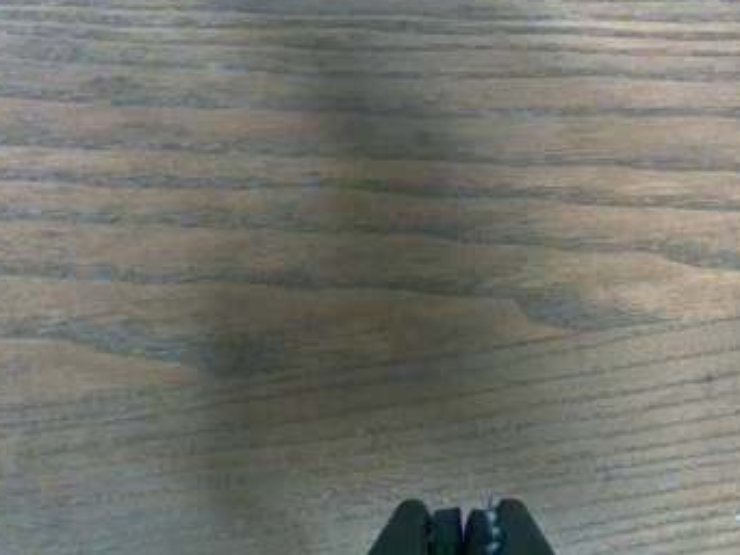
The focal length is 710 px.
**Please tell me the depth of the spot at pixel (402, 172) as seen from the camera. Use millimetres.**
Approximately 188 millimetres

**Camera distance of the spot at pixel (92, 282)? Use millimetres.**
Approximately 176 millimetres

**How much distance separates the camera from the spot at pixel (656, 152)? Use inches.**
Approximately 7.6 inches

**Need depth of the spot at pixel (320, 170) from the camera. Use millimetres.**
Approximately 187 millimetres

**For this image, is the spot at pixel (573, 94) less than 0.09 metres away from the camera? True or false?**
False

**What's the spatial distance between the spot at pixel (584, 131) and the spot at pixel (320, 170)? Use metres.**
Approximately 0.074 metres

